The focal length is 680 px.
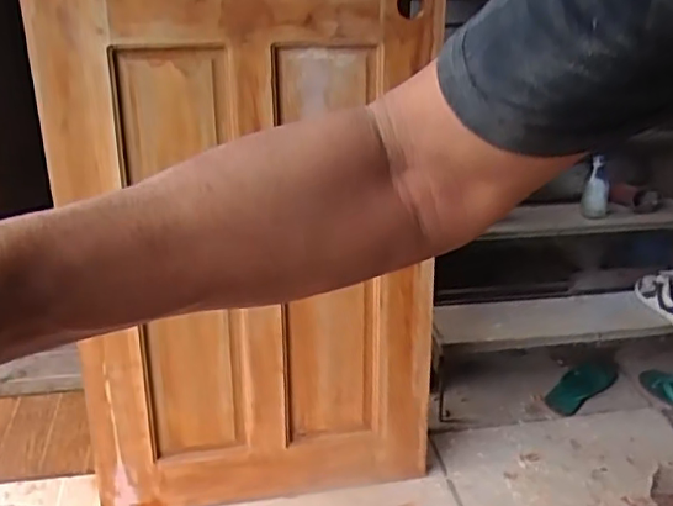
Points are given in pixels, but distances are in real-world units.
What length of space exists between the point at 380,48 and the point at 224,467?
0.895 m

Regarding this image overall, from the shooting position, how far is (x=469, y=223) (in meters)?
0.369

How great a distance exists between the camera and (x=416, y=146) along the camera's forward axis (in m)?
0.346

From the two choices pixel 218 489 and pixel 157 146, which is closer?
pixel 157 146

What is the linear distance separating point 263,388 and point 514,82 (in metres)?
1.172

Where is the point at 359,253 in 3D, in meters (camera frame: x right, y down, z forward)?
(0.012, 0.000, 0.357)

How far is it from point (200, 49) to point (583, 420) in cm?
125.1

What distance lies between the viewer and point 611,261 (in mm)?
1884

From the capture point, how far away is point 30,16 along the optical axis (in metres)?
1.051

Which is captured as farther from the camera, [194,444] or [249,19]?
[194,444]

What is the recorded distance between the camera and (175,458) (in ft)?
4.620

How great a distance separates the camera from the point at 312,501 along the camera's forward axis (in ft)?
4.775

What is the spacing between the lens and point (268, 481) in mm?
1459

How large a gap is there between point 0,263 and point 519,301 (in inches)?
65.49

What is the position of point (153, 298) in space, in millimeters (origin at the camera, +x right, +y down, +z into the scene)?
(-85, 21, 317)

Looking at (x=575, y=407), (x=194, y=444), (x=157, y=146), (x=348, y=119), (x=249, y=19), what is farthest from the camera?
(x=575, y=407)

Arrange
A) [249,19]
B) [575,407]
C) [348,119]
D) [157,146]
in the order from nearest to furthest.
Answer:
1. [348,119]
2. [249,19]
3. [157,146]
4. [575,407]

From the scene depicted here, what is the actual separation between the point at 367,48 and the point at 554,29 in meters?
0.948

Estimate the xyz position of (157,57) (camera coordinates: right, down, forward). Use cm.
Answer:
(-29.6, -32.2, 112.8)

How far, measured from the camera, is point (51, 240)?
0.946ft

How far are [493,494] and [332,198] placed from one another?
1.293m

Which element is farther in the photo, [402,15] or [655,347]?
[655,347]

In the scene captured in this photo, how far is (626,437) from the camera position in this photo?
1.624 m
